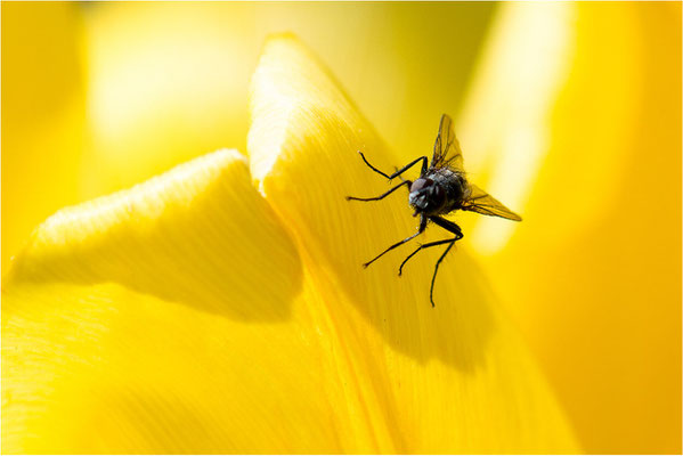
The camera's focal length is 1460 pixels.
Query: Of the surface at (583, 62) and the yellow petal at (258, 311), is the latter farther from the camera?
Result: nope
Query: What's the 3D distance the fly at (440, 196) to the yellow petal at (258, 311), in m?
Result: 0.017 m
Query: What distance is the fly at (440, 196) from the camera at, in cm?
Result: 9.3 cm
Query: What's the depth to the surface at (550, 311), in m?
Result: 0.122 m
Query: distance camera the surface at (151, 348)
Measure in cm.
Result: 8.4 cm
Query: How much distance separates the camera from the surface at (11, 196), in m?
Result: 0.130 m
